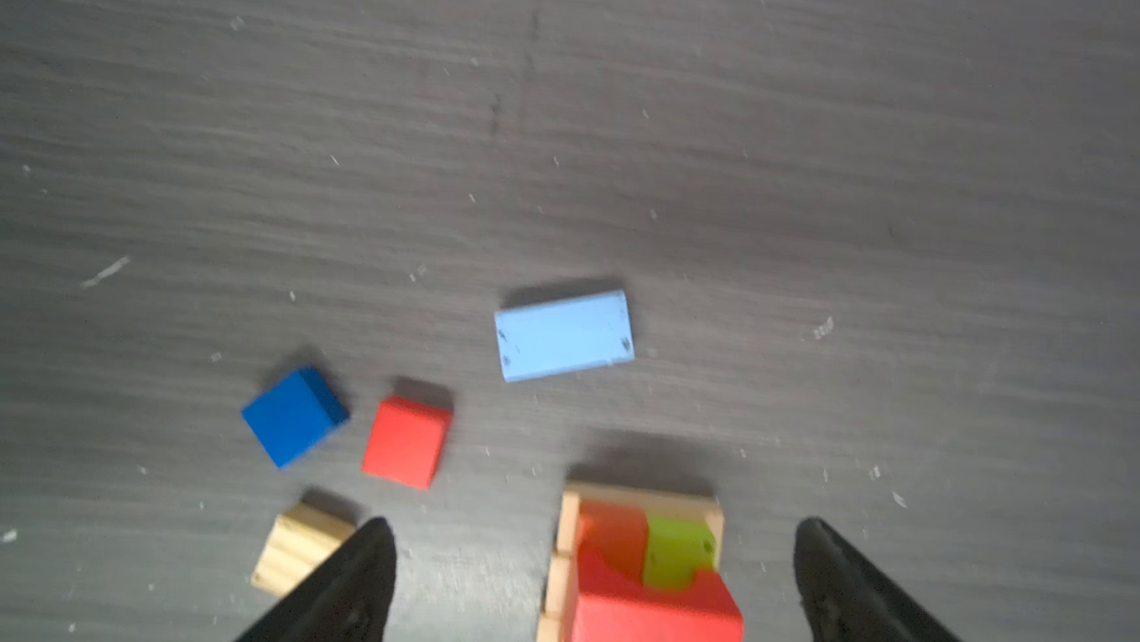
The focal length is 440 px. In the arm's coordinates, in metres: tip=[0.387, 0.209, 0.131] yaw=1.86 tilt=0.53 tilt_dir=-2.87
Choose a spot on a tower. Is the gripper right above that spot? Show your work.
Tower: at (648, 626)
Where the gripper would land: (596, 414)
Gap right in the picture ≈ 0.018 m
Gap up in the picture ≈ -0.060 m
Picture right, in the arm's axes = (cos(yaw), sin(yaw)) = (cos(1.86), sin(1.86)) = (-0.285, 0.958)
Picture up, in the arm's axes = (-sin(yaw), cos(yaw)) = (-0.958, -0.285)
Move = gap right · picture right + gap up · picture up = 0.018 · (-0.285, 0.958) + (-0.060) · (-0.958, -0.285) = (0.052, 0.034) m
New position = tip + move = (0.387, 0.209) + (0.052, 0.034) = (0.439, 0.243) m
Length of the move = √(0.052² + 0.034²) = 0.062 m
Lined up (within 0.02 m)? 0.062 ≥ 0.02, so no
